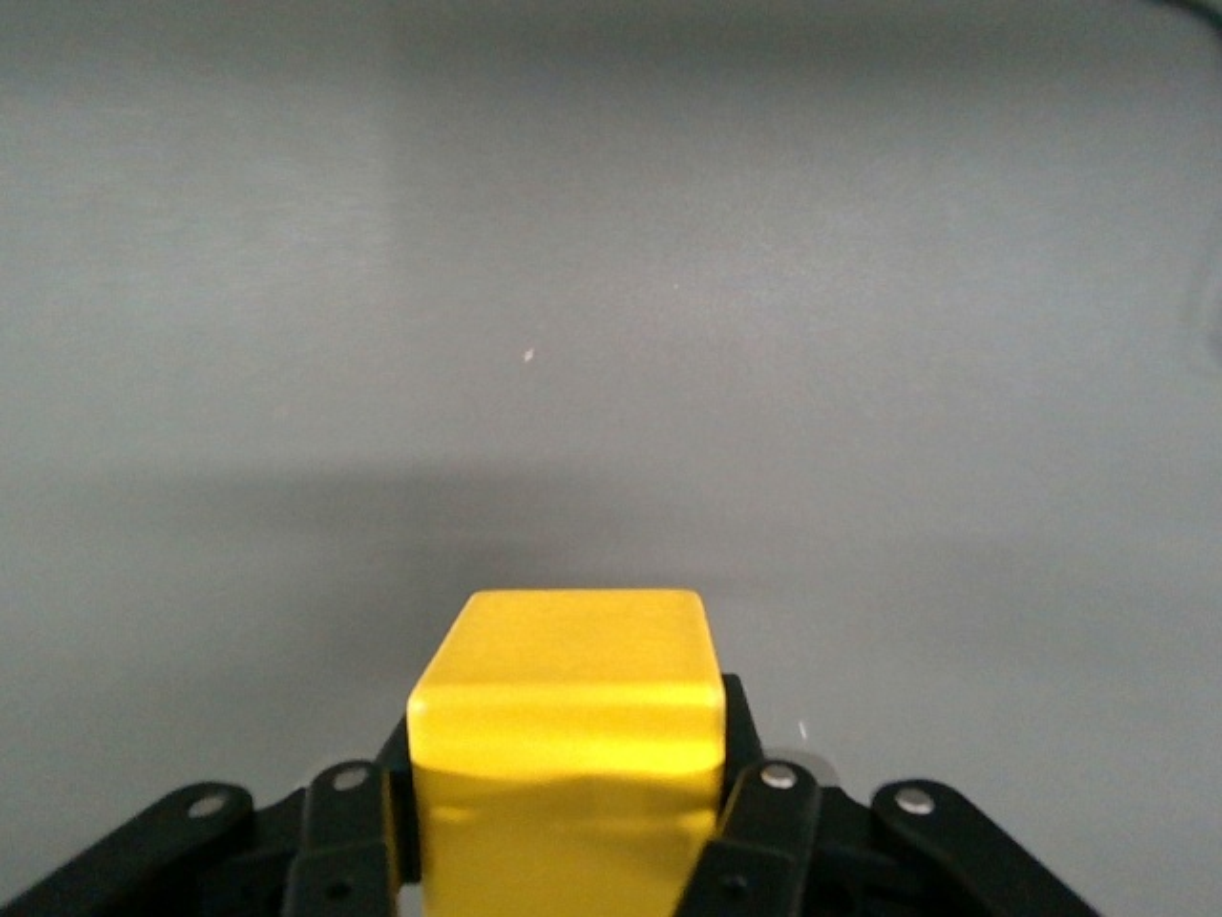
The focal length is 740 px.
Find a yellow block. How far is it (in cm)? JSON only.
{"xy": [566, 711], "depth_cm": 10.8}
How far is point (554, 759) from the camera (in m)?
0.11
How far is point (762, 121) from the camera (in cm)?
32.3
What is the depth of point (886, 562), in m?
0.36
